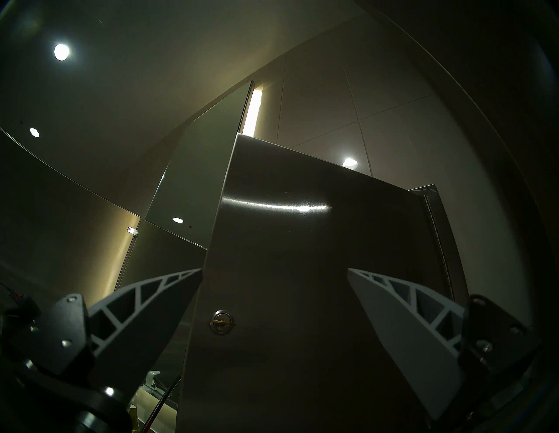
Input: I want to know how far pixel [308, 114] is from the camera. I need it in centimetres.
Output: 77.8 centimetres.
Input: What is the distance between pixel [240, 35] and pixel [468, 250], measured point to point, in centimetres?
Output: 150.4 centimetres.
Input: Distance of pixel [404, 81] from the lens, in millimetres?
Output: 591 millimetres.
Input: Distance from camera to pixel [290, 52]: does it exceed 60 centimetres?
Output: Yes.
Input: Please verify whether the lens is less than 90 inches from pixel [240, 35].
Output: Yes.
